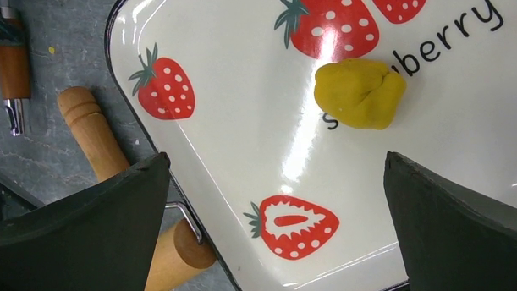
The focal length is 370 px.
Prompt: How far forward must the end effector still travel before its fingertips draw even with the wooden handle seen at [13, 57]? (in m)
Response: 0.186

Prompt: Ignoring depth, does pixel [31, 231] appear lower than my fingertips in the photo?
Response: yes

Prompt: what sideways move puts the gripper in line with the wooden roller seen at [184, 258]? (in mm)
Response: 64 to the left

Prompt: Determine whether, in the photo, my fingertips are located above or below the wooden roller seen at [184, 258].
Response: above

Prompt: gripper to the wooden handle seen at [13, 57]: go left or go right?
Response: left

